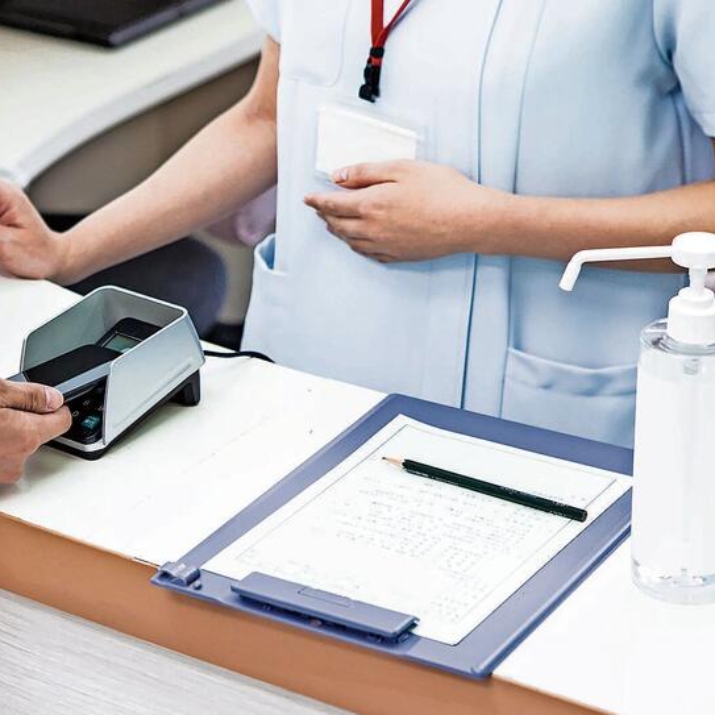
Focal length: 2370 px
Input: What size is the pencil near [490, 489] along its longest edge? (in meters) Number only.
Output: 0.16
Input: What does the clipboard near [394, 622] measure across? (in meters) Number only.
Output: 0.19
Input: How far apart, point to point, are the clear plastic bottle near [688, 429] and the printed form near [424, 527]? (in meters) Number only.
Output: 0.24
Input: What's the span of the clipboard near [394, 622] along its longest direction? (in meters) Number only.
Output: 0.33
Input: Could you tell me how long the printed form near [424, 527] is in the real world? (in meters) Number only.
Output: 0.31
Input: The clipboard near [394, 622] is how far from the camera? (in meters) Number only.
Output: 1.59
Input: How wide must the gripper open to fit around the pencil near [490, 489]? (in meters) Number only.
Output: 0.01
